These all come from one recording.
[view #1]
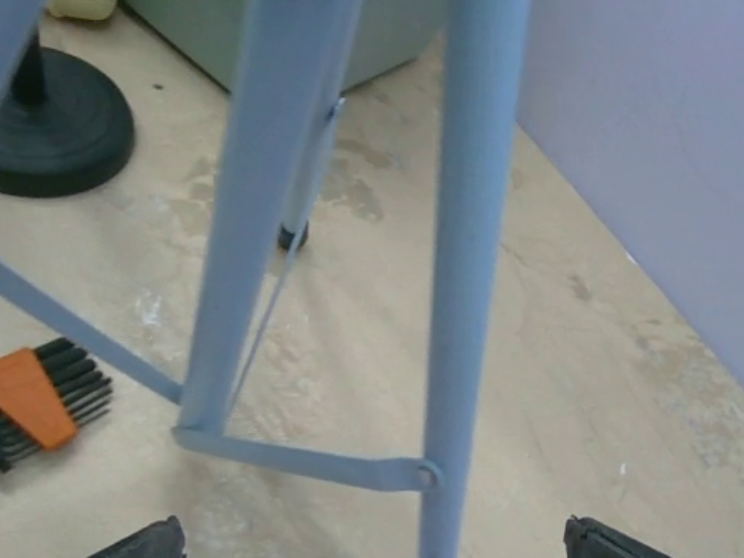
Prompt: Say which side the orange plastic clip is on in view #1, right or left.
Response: Left.

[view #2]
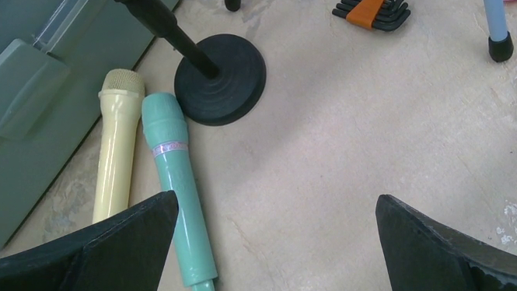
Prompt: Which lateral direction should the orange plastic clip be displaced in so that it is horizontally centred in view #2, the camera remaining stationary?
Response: Left.

